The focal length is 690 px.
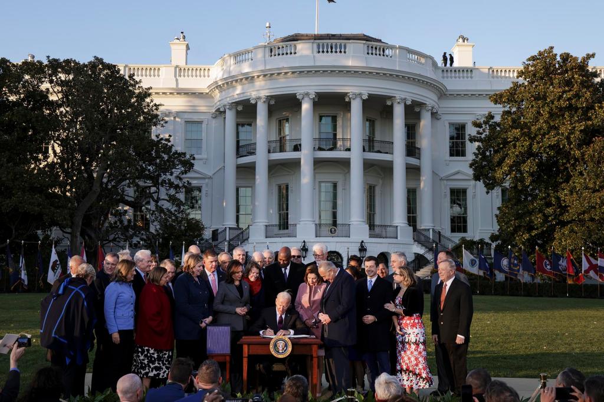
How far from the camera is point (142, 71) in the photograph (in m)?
38.9

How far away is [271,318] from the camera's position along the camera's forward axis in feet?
31.1

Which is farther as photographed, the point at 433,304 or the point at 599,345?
the point at 599,345

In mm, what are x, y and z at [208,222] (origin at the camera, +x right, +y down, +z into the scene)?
(-5069, 1167, 37469)

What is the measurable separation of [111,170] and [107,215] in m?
2.81

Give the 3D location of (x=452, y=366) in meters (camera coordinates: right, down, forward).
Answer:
(1.97, 2.17, 9.03)

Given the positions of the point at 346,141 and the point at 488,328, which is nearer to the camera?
the point at 488,328

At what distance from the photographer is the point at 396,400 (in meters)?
5.31

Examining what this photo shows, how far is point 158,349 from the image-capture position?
8.60 meters

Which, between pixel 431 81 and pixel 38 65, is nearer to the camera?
pixel 38 65

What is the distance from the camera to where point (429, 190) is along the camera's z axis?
35719mm

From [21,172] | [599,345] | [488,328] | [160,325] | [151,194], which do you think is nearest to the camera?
[160,325]

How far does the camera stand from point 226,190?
117ft

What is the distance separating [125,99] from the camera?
98.6ft

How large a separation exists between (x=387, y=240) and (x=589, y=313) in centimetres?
1353

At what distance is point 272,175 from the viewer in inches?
1467

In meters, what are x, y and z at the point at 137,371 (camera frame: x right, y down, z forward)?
(-2.03, 2.11, 8.55)

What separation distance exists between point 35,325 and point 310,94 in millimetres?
20516

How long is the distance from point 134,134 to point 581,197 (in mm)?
18360

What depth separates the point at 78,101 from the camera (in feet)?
96.5

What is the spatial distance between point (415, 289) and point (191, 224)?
78.4 feet

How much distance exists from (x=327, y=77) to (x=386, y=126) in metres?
5.50

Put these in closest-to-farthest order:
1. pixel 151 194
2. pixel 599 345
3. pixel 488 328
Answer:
pixel 599 345 → pixel 488 328 → pixel 151 194
